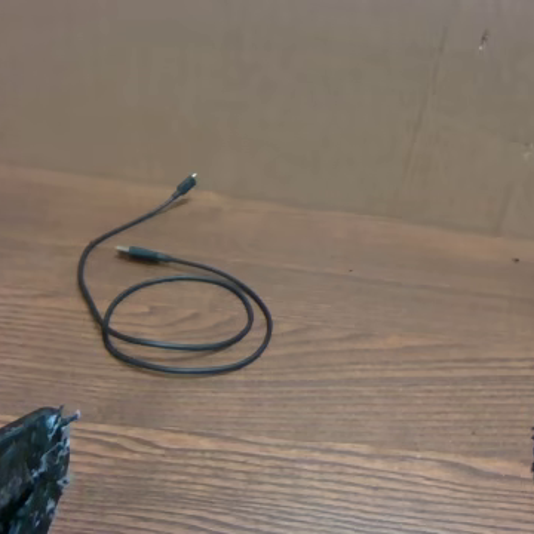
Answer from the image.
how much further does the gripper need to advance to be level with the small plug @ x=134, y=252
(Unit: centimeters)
around 33.4 centimeters

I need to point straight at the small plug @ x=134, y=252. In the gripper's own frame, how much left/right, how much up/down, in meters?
left 0.161 meters, down 0.111 meters

